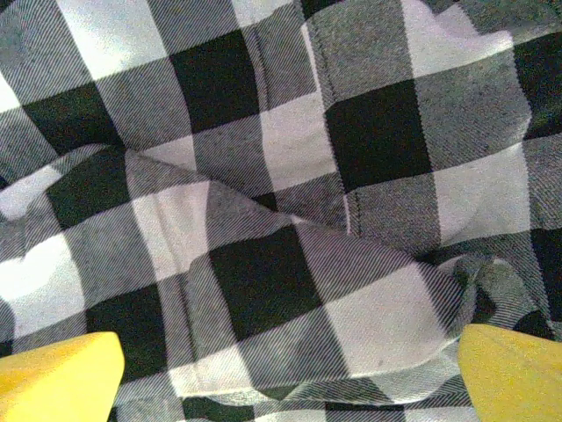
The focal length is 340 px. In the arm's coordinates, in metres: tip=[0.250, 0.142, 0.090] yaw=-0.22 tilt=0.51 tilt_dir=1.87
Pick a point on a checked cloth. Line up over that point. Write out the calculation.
Checked cloth: at (282, 192)
Where the gripper would land: (320, 302)
Offset right in the picture: about -0.024 m
Offset up in the picture: about 0.047 m
Picture right, in the arm's axes = (cos(yaw), sin(yaw)) = (cos(-0.22), sin(-0.22)) = (0.976, -0.218)
Picture up, in the arm's axes = (-sin(yaw), cos(yaw)) = (0.218, 0.976)
Move = offset right * picture right + offset up * picture up = -0.024 * (0.976, -0.218) + 0.047 * (0.218, 0.976) = (-0.013, 0.051) m
Target = tip + move = (0.250, 0.142) + (-0.013, 0.051) = (0.237, 0.193) m
Length of the move = sqrt((-0.013)^2 + 0.051^2) = 0.053 m
Lined up before the move (within 0.02 m)? 0.053 >= 0.02, so no
